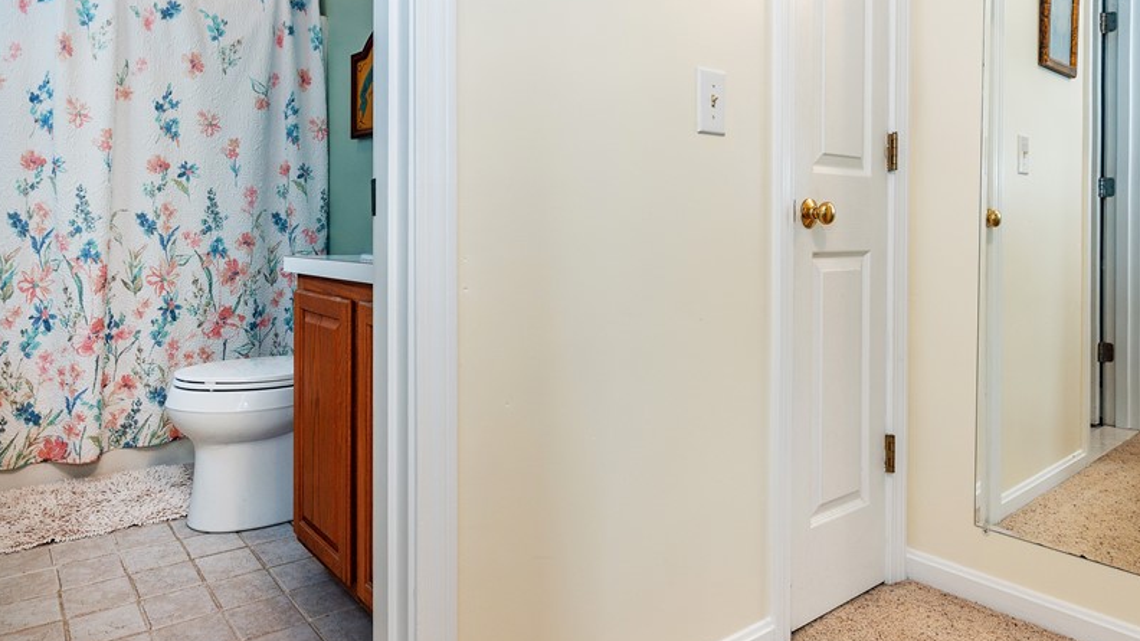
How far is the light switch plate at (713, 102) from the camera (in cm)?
134.7
